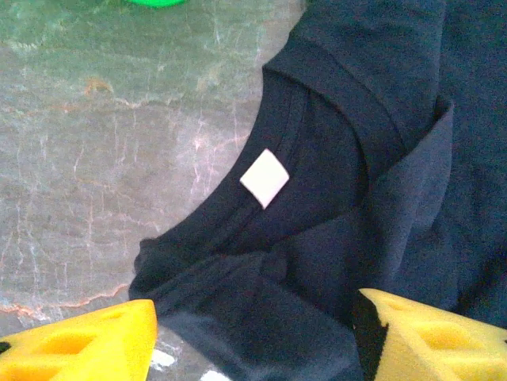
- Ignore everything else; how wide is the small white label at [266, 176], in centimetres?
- 2.3 centimetres.
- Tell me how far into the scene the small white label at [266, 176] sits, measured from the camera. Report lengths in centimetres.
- 19.4 centimetres.
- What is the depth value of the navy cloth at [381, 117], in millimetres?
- 184 millimetres.
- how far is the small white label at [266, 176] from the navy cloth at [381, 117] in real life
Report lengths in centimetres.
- 7.7 centimetres.
